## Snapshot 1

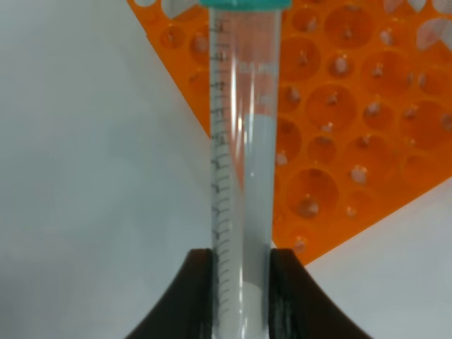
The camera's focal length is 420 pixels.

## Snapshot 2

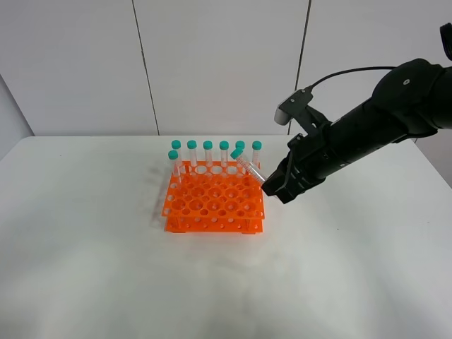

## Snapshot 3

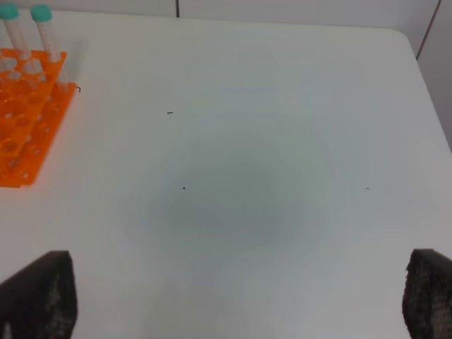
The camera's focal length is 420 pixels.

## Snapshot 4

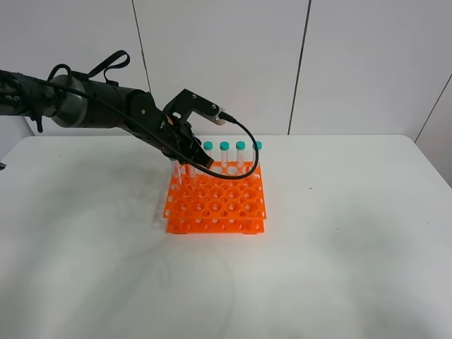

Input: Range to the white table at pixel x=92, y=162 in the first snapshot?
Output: ~30.9 cm.
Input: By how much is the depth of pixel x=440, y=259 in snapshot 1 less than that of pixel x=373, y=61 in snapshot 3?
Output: 37.7 cm.
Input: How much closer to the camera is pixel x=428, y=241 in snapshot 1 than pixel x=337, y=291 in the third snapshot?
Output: 12.5 cm.
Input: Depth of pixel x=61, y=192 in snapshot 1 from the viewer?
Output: ~30.6 cm.
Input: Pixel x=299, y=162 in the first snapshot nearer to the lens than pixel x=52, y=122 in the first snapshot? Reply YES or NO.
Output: YES.
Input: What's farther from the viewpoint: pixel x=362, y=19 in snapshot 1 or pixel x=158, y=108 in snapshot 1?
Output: Pixel x=158, y=108 in snapshot 1.
